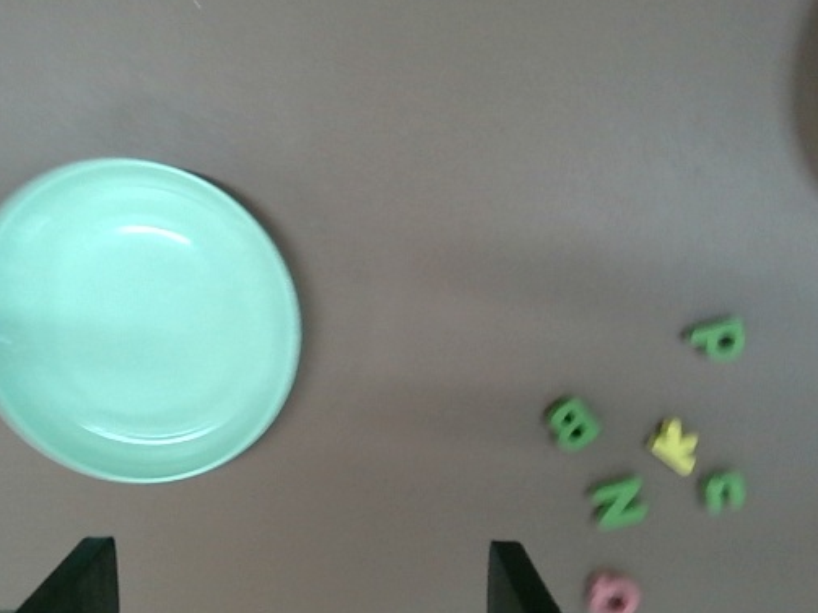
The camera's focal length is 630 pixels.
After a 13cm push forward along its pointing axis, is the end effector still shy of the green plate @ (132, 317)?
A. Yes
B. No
A

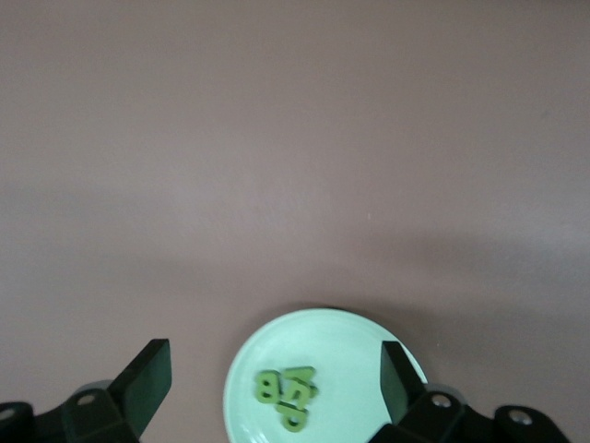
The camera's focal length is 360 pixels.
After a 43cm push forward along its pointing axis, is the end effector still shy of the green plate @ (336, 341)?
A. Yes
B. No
B

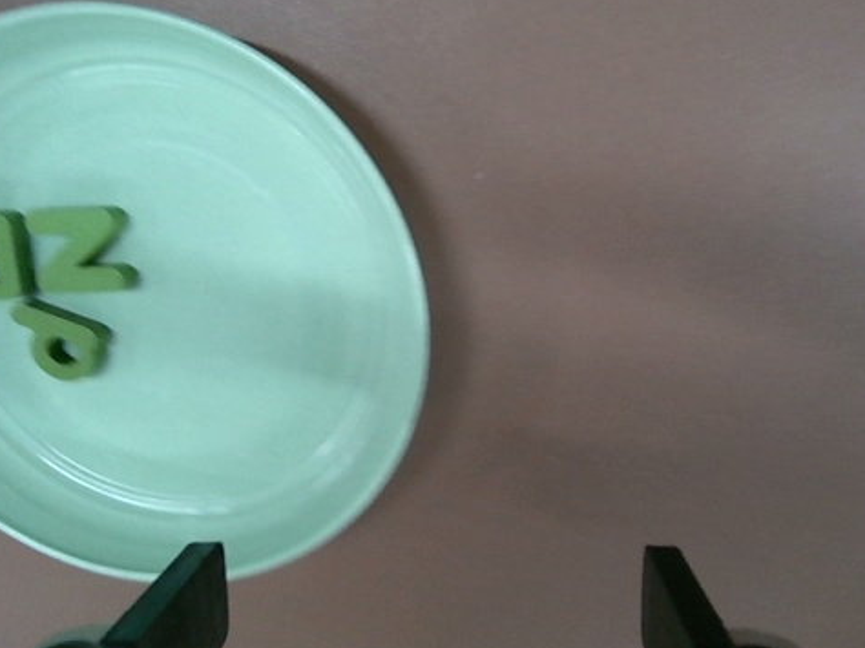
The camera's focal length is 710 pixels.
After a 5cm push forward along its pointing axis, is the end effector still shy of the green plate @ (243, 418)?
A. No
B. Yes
B

